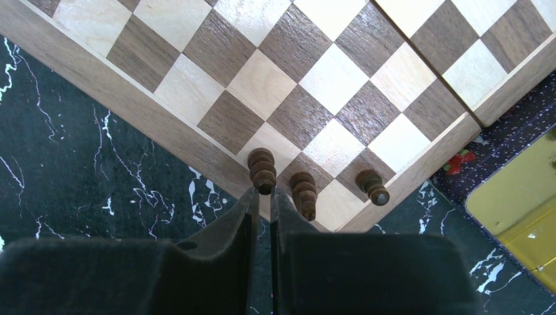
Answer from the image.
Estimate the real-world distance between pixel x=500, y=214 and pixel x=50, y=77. 354mm.
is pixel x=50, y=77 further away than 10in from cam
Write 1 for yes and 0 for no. 0
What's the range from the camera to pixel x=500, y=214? 235mm.
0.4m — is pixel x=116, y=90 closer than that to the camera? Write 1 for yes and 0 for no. 1
